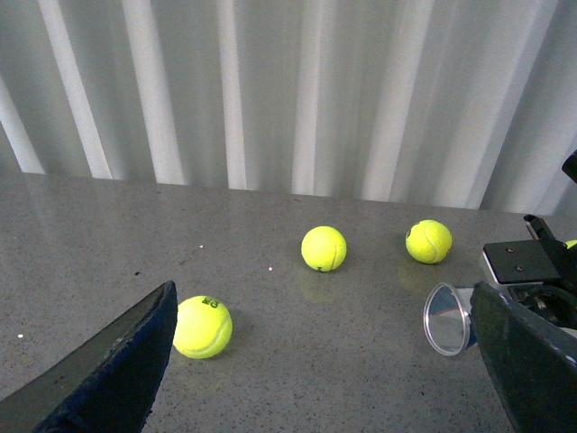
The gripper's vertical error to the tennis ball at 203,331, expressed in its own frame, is 21.8 centimetres down.
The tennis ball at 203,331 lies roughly 30.5 centimetres from the fingertips.
